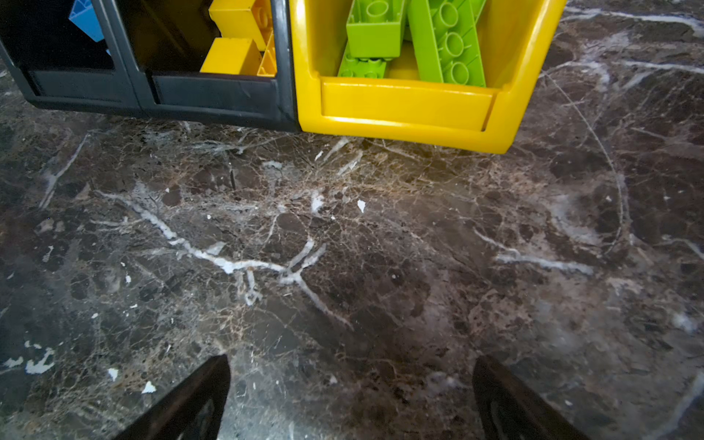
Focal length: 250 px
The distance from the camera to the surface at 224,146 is 19.6 cm.
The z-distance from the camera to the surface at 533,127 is 16.2 cm.
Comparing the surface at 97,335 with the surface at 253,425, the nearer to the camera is the surface at 253,425.
